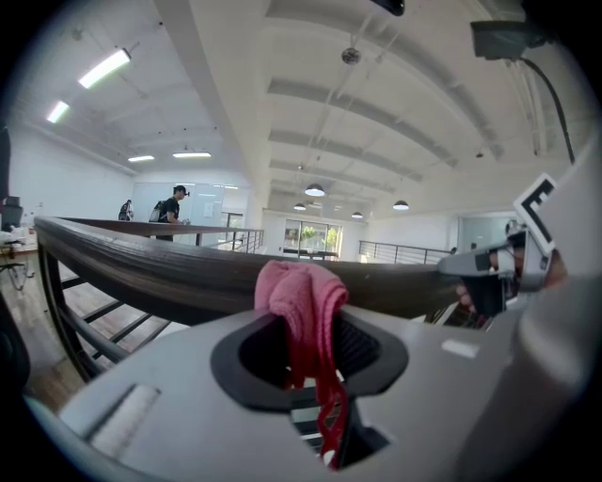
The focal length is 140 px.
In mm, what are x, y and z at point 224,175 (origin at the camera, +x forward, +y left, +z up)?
(4221, 2617, 2001)

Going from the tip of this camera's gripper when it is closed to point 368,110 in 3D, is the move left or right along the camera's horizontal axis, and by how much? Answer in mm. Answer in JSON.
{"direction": "right", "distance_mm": 1368}

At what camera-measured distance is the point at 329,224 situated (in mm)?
7482

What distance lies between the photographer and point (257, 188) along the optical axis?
370.3 cm

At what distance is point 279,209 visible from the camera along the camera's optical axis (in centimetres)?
706.1

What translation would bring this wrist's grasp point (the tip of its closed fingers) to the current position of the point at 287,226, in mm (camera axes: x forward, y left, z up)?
(7242, 776, 500)

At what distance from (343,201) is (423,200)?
3615 millimetres

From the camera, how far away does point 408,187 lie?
4.88m

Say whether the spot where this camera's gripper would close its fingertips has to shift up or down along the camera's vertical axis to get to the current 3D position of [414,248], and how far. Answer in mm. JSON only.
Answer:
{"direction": "down", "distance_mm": 448}

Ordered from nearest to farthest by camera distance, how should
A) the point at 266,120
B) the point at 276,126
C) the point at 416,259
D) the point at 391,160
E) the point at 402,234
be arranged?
the point at 266,120
the point at 276,126
the point at 391,160
the point at 416,259
the point at 402,234

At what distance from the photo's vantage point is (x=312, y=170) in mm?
4922

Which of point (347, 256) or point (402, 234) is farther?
point (347, 256)

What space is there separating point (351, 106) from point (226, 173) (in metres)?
4.13

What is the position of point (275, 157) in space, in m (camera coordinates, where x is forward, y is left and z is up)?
(4.537, 0.937, 2.696)

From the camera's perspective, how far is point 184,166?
148.77 inches

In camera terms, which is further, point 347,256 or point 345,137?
point 347,256

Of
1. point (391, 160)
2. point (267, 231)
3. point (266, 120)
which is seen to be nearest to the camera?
point (266, 120)

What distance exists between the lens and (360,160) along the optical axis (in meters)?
3.78

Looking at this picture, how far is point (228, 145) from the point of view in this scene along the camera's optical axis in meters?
1.62

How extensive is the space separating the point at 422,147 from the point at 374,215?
4.36 m

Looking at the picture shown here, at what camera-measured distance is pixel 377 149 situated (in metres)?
3.45

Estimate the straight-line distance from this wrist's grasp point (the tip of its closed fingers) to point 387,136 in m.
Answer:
4.34

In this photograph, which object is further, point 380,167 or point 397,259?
point 397,259

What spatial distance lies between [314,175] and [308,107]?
8.630 feet

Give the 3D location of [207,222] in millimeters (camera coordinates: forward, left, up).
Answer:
(4068, 3054, 395)

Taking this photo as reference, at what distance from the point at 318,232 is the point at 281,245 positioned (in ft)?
6.77

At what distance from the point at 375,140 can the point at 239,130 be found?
3416mm
